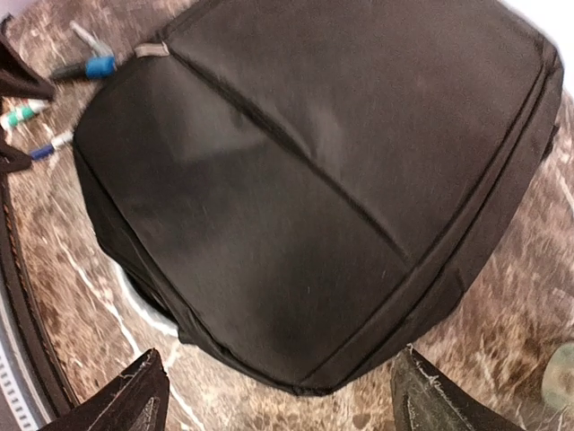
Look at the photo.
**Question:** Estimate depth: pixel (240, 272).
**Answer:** Approximately 0.146 m

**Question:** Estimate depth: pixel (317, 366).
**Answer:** Approximately 0.134 m

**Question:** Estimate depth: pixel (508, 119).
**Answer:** Approximately 0.165 m

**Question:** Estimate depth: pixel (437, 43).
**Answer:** Approximately 0.171 m

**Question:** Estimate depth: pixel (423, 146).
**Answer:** Approximately 0.153 m

